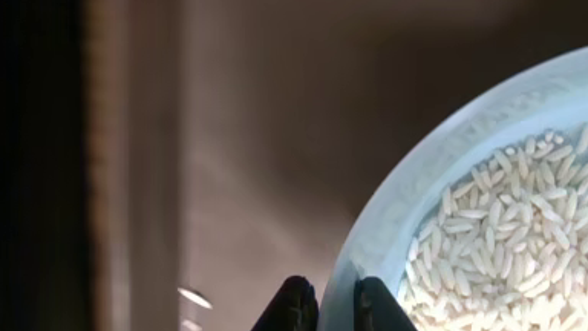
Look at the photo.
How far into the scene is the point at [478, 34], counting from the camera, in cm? 11.5
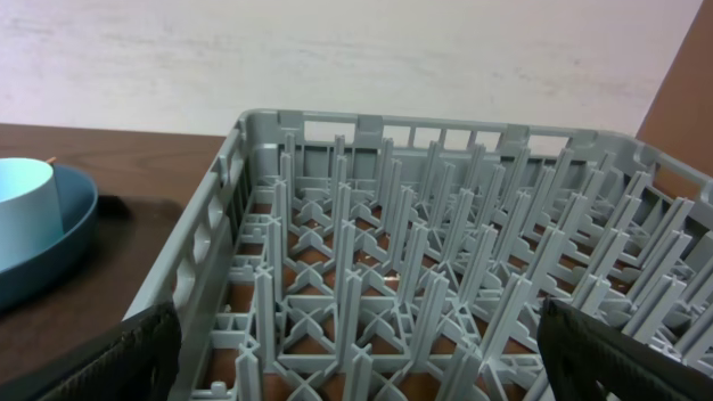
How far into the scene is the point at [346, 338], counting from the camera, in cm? 24.0
